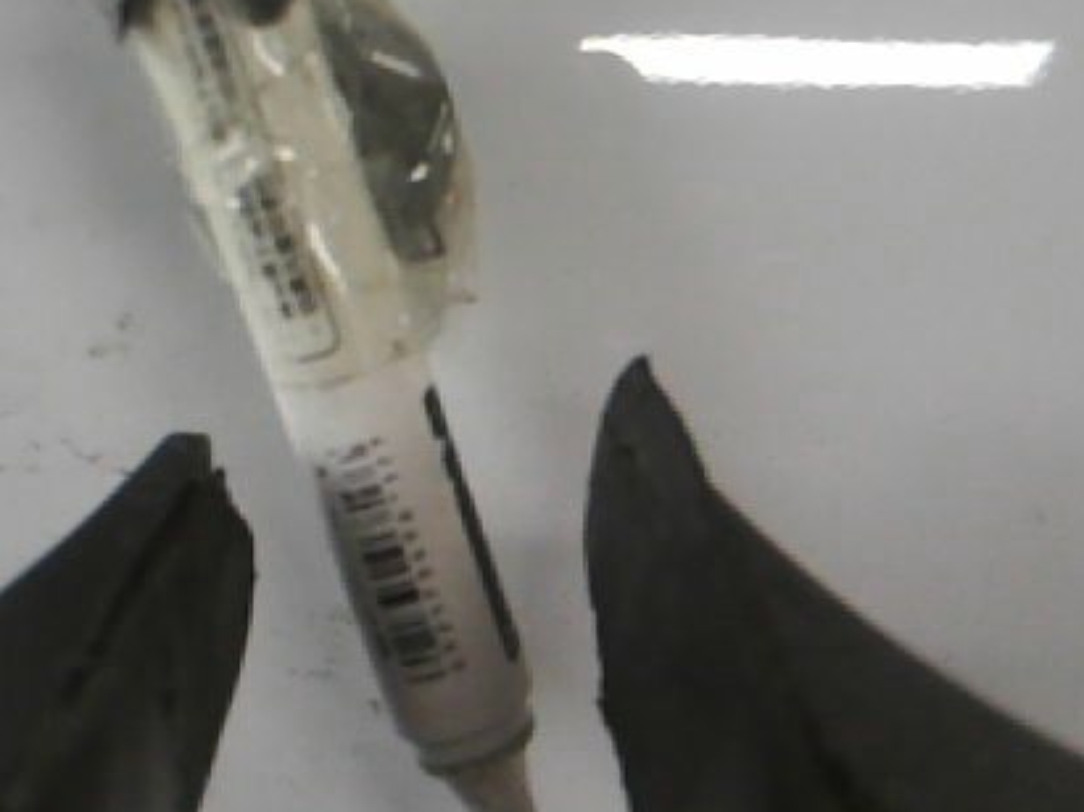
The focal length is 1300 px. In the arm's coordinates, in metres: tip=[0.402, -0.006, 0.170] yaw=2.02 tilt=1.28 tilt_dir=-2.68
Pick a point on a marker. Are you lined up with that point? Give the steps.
Marker: pixel (299, 90)
Going straight down, the gripper lands at: (416, 634)
Offset right in the image: about -0.011 m
Offset up in the image: about 0.025 m
Image right, in the arm's axes = (cos(yaw), sin(yaw)) = (cos(2.02), sin(2.02)) = (-0.434, 0.901)
Image up, in the arm's axes = (-sin(yaw), cos(yaw)) = (-0.901, -0.434)
Move = offset right * image right + offset up * image up = -0.011 * (-0.434, 0.901) + 0.025 * (-0.901, -0.434) = (-0.018, -0.021) m
New position = tip + move = (0.402, -0.006) + (-0.018, -0.021) = (0.384, -0.027) m
Length of the move = sqrt((-0.018)^2 + (-0.021)^2) = 0.028 m
Lined up (within 0.02 m)? 0.028 >= 0.02, so no
